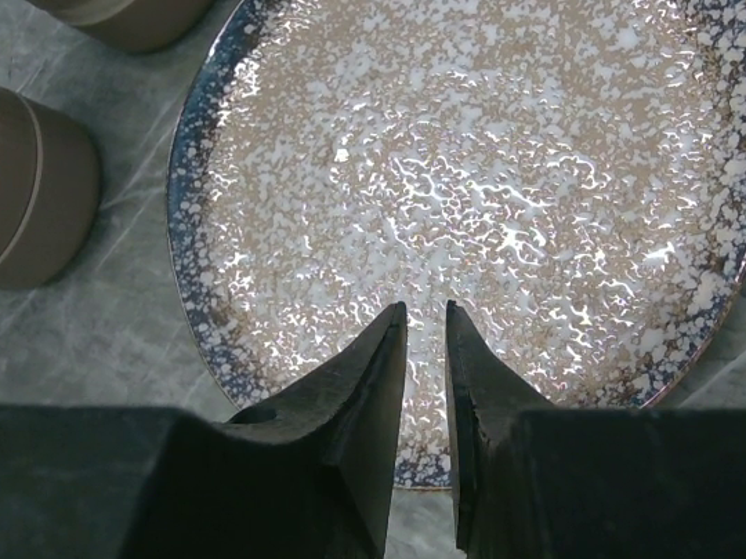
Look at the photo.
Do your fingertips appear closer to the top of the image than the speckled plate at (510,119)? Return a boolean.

False.

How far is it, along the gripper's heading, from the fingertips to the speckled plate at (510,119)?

11.1 centimetres.

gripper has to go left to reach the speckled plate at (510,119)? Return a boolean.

False

